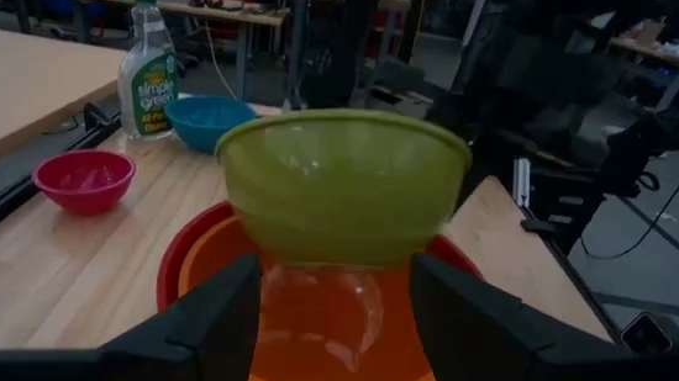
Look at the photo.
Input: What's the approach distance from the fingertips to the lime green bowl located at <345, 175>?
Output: 4.0 in more.
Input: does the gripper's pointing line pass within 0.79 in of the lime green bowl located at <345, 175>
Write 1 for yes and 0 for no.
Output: 1
